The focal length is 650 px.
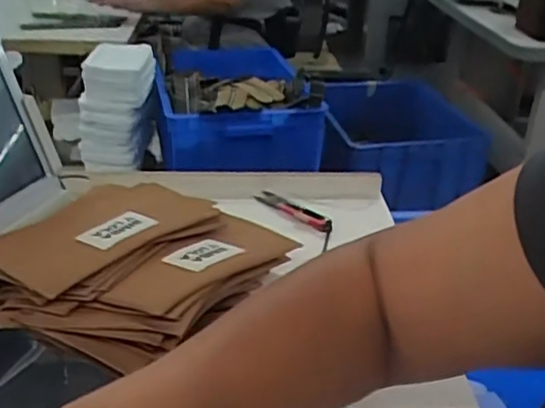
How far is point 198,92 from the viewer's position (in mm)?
1656

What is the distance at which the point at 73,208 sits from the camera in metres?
0.591

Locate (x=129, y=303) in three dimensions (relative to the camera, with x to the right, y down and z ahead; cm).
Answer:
(-10.2, 7.1, 46.4)

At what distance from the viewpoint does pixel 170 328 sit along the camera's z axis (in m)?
0.441

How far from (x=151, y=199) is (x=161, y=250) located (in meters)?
0.081

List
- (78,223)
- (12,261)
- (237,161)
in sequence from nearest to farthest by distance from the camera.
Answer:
(12,261) < (78,223) < (237,161)

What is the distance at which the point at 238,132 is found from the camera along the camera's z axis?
1.392 meters

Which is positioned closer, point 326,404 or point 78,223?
point 326,404

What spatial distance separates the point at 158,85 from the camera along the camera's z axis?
1627 mm

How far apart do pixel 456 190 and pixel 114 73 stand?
3.593 ft

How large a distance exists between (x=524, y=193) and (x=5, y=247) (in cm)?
39.8

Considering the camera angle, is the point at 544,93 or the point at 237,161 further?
the point at 544,93

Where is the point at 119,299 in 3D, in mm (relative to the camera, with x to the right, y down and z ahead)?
(-110, 69, 468)

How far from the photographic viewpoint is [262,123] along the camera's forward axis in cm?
139.6

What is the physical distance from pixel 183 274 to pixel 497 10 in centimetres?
214.4

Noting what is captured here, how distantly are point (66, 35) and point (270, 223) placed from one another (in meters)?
1.227

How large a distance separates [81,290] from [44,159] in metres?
0.184

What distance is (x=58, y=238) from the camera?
0.548 m

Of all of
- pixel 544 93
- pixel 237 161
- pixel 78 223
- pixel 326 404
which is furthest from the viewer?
pixel 544 93

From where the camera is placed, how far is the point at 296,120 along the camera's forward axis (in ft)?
4.674

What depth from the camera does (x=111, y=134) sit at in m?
1.488

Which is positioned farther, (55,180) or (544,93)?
(544,93)

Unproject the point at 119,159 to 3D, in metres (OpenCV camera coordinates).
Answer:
(-0.354, -0.102, 1.501)
